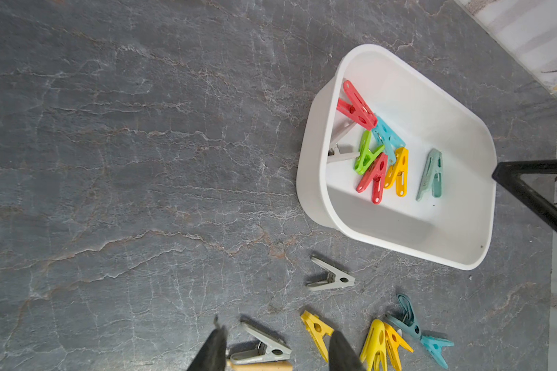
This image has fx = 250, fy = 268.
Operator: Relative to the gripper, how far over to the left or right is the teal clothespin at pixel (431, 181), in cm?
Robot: 20.6cm right.
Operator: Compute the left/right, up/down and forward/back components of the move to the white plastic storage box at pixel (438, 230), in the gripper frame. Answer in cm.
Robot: 21.5cm right, 8.8cm down and 20.7cm forward.
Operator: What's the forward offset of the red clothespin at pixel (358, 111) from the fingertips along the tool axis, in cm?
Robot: Approx. 20.5cm.
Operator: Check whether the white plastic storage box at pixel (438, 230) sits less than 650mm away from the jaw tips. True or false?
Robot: True.
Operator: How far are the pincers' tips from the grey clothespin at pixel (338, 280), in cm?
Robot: Approx. 17.3cm.
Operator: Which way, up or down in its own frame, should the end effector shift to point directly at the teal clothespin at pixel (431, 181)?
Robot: Down.
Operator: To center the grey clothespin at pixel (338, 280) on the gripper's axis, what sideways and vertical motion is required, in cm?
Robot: 6.6cm right and 9.5cm down.
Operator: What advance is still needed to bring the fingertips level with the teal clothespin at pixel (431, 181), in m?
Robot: Approx. 0.236m.
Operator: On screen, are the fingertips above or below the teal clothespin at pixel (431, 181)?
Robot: Below.
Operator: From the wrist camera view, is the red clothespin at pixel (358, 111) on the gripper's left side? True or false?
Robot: False.
